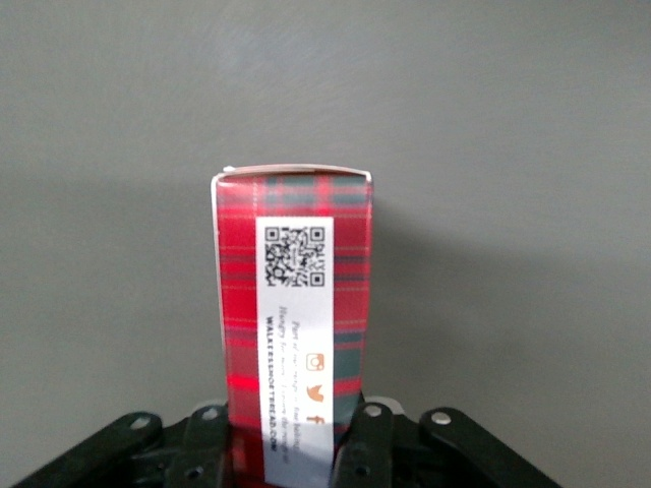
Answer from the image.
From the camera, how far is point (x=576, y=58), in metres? 0.212
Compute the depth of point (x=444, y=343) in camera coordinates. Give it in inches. 9.8
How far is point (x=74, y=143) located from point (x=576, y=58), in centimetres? 28.7
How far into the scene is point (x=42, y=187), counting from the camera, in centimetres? 23.7
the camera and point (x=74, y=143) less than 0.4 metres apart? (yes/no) Yes.
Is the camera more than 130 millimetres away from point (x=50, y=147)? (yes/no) Yes.
